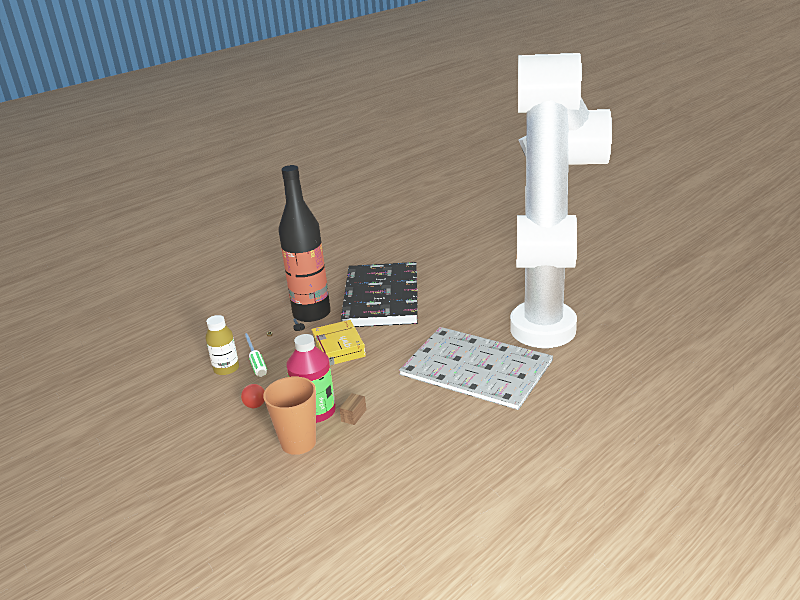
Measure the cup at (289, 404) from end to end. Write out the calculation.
True size ~ 11.4 cm
Endpoints: (289, 377), (289, 453)
Size in pixels = 453 - 377 = 76 px
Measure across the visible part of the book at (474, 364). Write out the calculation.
True size ~ 22.0 cm
Endpoints: (419, 348), (536, 383)
Size in pixels = sqrt((536 - 419)**2 + (383 - 348)**2) = 122 px
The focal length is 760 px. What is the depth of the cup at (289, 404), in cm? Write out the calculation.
Distance = focal length * true size / size in pixels = 760 * 11.4 / 76 = 114.0 cm
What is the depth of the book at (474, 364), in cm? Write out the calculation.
Distance = focal length * true size / size in pixels = 760 * 22.0 / 122 = 137.0 cm
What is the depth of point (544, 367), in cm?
128.7
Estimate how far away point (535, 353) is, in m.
1.32
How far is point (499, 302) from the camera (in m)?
1.50
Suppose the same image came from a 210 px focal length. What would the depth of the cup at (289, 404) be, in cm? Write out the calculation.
Distance = focal length * true size / size in pixels = 210 * 11.4 / 76 = 31.5 cm
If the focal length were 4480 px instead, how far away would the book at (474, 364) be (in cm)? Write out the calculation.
Distance = focal length * true size / size in pixels = 4480 * 22.0 / 122 = 807.9 cm
